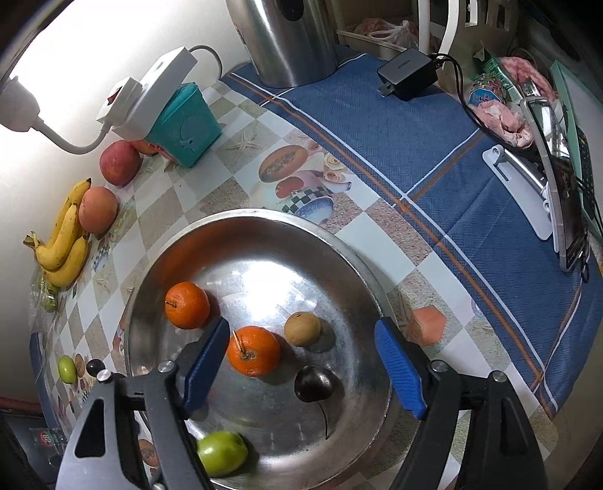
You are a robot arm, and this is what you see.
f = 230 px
Distance of the spot at pixel column 138, row 184 from the lens?
=> About 0.28 meters
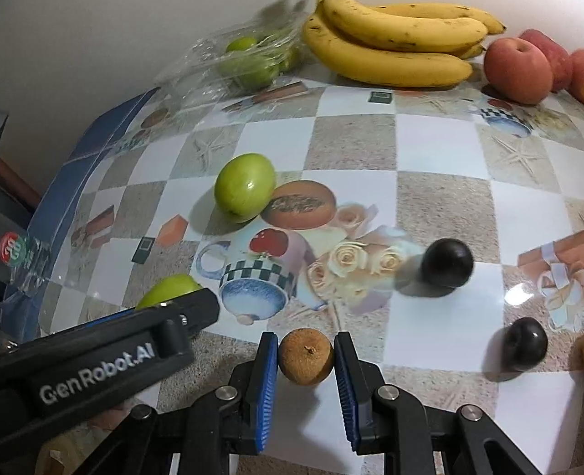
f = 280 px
Distance of the spot at pixel column 446, row 321 from the lens?
=> About 0.12 meters
